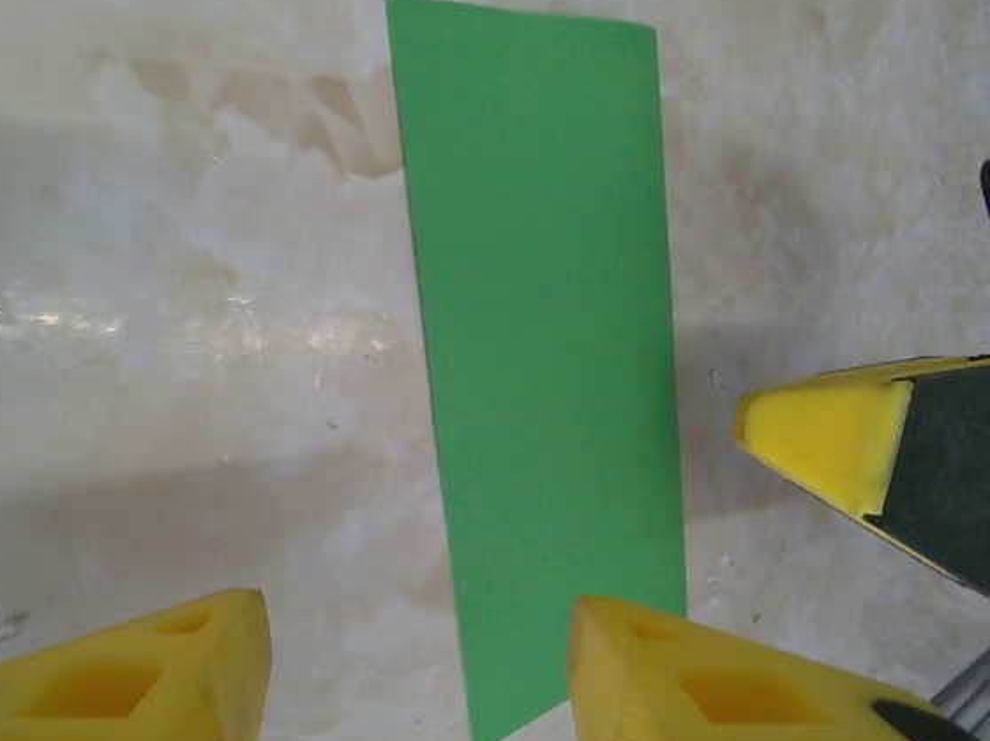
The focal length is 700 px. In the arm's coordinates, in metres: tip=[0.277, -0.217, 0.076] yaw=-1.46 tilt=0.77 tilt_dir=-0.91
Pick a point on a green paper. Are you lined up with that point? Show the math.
Green paper: at (528, 113)
Where the gripper would land if lowered straight down: (223, 521)
Offset right in the picture ~ 0.084 m
Offset up in the picture ~ 0.096 m
Picture right, in the arm's axes = (cos(yaw), sin(yaw)) = (cos(-1.46), sin(-1.46)) = (0.111, -0.994)
Picture up, in the arm's axes = (-sin(yaw), cos(yaw)) = (0.994, 0.111)
Move = offset right * picture right + offset up * picture up = 0.084 * (0.111, -0.994) + 0.096 * (0.994, 0.111) = (0.105, -0.073) m
Target = tip + move = (0.277, -0.217) + (0.105, -0.073) = (0.382, -0.290) m
Length of the move = sqrt(0.105**2 + (-0.073)**2) = 0.128 m
Lined up (within 0.02 m)? 0.128 >= 0.02, so no
